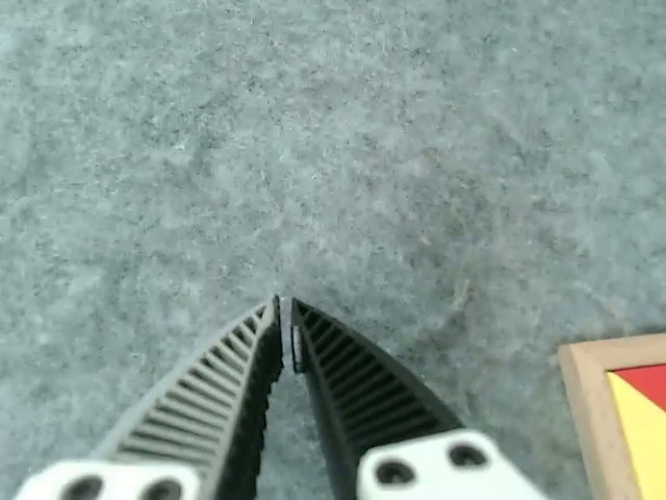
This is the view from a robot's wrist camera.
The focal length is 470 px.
- point (290, 386) ↔ point (112, 269) distance (meters): 0.074
- camera-to-point (290, 386) distance (meters): 0.162
- more remote of point (317, 78) and point (83, 333): point (317, 78)
